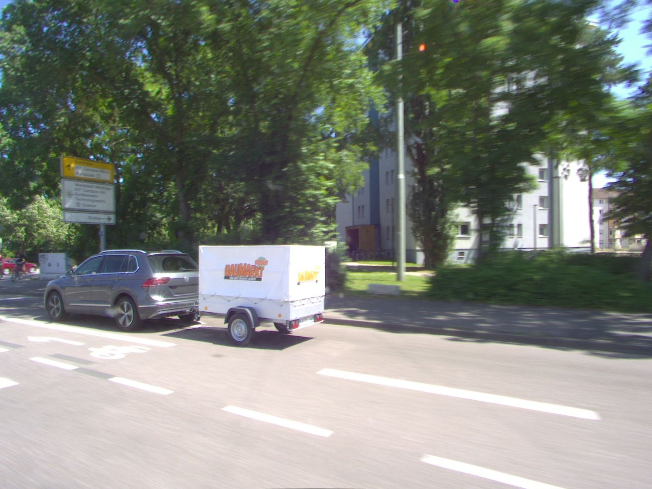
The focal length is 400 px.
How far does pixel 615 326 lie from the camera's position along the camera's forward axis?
775 centimetres

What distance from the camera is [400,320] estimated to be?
347 inches

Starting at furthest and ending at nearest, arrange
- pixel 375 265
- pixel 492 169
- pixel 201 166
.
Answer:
1. pixel 375 265
2. pixel 201 166
3. pixel 492 169

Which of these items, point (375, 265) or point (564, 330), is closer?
point (564, 330)

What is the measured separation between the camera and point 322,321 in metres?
6.99

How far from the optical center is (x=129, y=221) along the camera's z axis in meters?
20.0

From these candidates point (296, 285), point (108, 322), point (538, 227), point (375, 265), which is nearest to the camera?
point (296, 285)

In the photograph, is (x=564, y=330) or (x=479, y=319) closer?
(x=564, y=330)

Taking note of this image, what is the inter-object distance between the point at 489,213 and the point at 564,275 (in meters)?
2.40

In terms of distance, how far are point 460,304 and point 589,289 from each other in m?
2.91

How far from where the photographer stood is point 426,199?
2688 centimetres

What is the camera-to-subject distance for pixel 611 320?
835cm

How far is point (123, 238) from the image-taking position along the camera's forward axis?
1915cm

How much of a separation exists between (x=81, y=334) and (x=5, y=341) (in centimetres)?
117

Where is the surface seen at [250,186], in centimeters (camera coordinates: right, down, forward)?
(-277, -202, 1450)

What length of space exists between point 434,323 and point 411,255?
92.2 feet

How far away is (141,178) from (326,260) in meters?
16.2

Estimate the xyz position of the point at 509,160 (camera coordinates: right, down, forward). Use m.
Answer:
(4.69, -2.06, 10.41)

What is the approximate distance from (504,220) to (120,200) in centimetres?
1912

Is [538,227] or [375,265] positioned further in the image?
[538,227]

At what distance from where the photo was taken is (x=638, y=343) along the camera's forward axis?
6.58 metres

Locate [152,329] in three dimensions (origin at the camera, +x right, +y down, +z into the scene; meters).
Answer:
(-3.62, 1.71, 8.20)

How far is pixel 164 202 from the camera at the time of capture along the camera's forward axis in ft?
70.9
